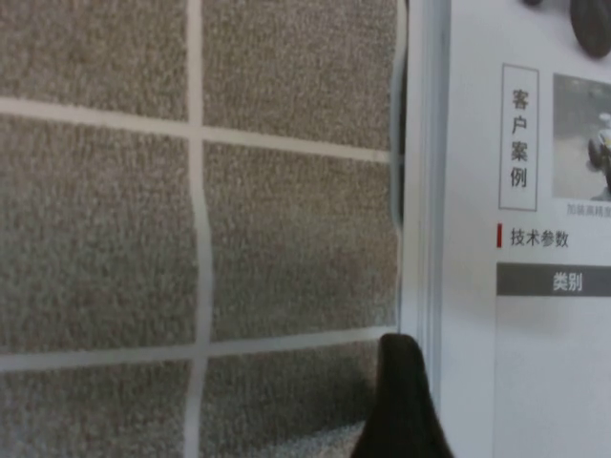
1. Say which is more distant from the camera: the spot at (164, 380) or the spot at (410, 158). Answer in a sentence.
My answer is the spot at (410, 158).
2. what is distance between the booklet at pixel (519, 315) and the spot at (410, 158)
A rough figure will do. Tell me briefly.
0.05 m or so.
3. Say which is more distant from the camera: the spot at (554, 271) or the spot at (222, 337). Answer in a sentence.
The spot at (554, 271) is more distant.
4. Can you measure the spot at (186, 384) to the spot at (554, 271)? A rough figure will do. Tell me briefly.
About 0.09 m apart.
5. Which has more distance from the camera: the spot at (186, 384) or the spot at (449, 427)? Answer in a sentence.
The spot at (449, 427) sits farther back.
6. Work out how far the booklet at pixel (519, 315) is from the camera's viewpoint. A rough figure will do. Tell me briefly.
Approximately 0.14 m.
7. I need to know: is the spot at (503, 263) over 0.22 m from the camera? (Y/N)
N
